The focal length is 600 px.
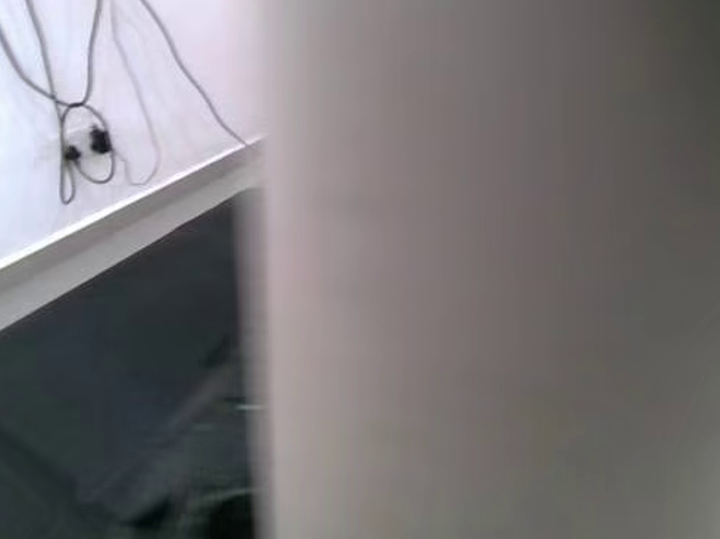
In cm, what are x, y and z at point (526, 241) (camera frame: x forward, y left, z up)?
(3.9, -1.1, 0.2)

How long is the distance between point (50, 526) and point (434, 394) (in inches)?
11.95

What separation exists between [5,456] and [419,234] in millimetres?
347

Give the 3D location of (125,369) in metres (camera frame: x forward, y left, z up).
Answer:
(0.367, 0.142, -0.061)

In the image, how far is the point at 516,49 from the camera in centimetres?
3.4

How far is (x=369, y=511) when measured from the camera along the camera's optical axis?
55mm

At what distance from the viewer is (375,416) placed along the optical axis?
4.9 cm

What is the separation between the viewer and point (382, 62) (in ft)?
0.120

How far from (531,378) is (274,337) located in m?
0.022

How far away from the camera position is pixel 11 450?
31.8 centimetres

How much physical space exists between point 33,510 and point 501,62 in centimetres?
33.1

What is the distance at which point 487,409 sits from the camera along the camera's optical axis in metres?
0.045

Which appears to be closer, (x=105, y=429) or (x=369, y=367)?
(x=369, y=367)

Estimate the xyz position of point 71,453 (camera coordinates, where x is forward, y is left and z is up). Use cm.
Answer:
(31.8, 15.1, -9.6)

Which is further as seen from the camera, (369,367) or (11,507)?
(11,507)

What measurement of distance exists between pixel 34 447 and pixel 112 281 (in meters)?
0.146

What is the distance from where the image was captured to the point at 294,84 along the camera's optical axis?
0.040 meters

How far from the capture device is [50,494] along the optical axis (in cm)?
29.8

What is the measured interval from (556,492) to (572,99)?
0.031 metres

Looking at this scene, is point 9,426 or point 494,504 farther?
point 9,426

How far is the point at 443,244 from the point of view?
40 millimetres
